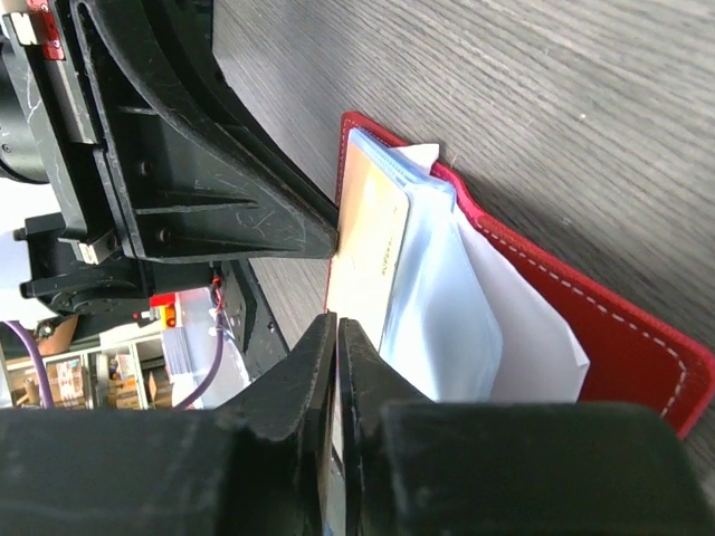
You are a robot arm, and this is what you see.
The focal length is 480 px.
Input: Work out how far the surface at [79, 47] is from the camera's viewpoint. I need it in cm.
Output: 15.4 cm
Input: Work out how far the surface at [589, 386] is from the camera's viewpoint. I need it in cm.
Output: 11.0 cm
Input: Work out how far the surface at [507, 259] is from the camera's viewpoint. I need it in cm.
Output: 12.2 cm
Input: Work out how far the surface at [261, 385] is from the camera's viewpoint. I need it in cm.
Output: 8.7 cm
Input: Work out how far the surface at [461, 366] is from the camera's viewpoint. I need it in cm.
Output: 13.4 cm
Input: Work out how far the surface at [457, 171] is from the camera's viewpoint. I need it in cm.
Output: 14.4 cm
